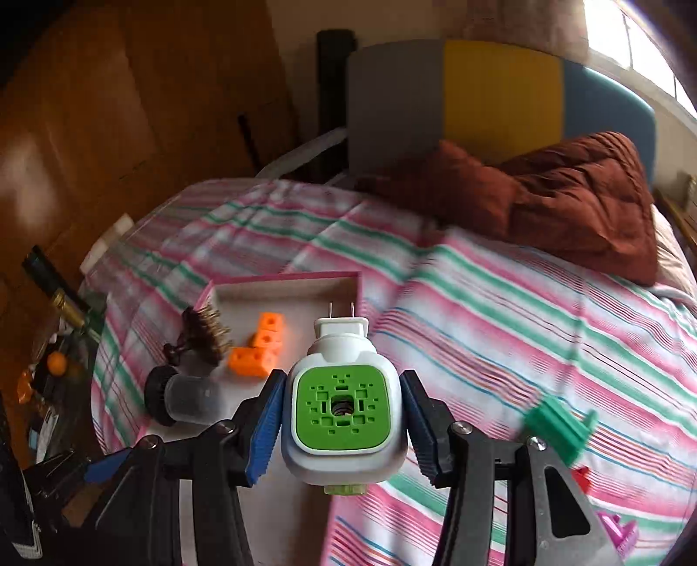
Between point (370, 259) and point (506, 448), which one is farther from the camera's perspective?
point (370, 259)

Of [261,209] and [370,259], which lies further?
[261,209]

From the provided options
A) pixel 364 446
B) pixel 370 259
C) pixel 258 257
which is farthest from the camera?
pixel 258 257

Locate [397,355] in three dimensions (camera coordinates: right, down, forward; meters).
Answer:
(0.046, 0.043, 0.219)

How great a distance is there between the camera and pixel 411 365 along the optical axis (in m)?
0.21

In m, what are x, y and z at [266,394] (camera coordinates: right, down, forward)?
(-0.029, 0.035, 0.096)

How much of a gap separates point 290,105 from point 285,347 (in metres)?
1.45

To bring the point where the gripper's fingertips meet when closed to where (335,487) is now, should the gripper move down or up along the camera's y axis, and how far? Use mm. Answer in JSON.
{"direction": "down", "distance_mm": 36}

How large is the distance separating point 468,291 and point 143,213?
106.9 centimetres

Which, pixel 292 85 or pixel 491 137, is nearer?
pixel 491 137

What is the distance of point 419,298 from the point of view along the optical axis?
0.26 metres

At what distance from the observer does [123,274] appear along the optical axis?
434 mm

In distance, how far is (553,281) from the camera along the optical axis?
0.829 ft

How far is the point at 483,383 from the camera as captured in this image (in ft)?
0.65

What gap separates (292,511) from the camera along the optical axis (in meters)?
0.15

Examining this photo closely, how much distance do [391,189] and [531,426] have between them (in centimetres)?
35.3

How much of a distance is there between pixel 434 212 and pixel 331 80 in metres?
0.93

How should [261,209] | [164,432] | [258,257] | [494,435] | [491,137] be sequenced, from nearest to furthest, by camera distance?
[494,435] < [164,432] < [258,257] < [261,209] < [491,137]

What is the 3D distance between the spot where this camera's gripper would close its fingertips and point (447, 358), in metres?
0.13

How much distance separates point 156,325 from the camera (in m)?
0.32

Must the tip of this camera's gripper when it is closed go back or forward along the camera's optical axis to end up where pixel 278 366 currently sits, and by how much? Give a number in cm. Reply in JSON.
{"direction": "forward", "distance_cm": 11.2}

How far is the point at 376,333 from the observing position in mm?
243

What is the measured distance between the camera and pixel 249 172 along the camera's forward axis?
1.13 metres

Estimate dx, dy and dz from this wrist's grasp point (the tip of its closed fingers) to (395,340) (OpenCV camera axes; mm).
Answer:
(46, -5, 101)

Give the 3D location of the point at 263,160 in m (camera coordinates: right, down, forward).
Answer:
(-0.396, -0.720, 1.170)

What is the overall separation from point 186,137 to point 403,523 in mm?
1245

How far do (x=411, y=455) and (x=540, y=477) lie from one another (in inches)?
5.45
